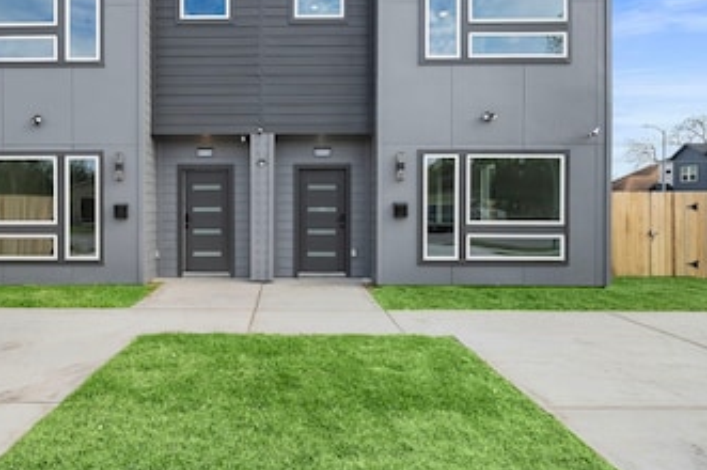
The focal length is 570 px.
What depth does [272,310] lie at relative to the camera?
7311mm

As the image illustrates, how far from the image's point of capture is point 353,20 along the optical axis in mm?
9911

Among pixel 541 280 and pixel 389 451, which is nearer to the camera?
pixel 389 451

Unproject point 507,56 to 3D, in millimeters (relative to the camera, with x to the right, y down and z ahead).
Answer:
(2423, -2901, 9516)

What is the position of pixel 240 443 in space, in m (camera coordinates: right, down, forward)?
(-0.64, 1.15, 3.14)

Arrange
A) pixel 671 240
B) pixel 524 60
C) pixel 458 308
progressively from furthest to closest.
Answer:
pixel 671 240
pixel 524 60
pixel 458 308

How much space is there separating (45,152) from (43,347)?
4864mm

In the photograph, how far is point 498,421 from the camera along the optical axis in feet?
12.1

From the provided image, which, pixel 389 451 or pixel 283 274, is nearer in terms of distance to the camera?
pixel 389 451

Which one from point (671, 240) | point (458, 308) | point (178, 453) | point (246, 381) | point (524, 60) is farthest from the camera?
point (671, 240)

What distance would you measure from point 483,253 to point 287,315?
13.0ft

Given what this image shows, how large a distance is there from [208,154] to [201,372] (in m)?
6.40

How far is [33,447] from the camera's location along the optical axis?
2.91 m

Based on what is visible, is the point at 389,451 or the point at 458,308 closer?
the point at 389,451

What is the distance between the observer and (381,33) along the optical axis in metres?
9.30

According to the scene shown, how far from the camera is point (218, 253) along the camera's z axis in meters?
10.3

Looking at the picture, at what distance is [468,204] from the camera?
9.59 meters

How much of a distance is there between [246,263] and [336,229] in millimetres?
1760

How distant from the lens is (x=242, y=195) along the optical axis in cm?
1029

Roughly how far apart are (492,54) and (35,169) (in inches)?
304

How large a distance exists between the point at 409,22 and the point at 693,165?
4386 cm

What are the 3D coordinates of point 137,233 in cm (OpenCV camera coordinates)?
(-357, -2, 899)

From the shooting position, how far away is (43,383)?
161 inches
